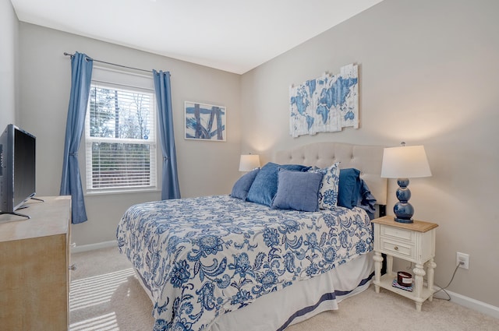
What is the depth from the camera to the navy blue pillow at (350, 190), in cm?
238.2
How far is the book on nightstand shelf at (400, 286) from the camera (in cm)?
203.9
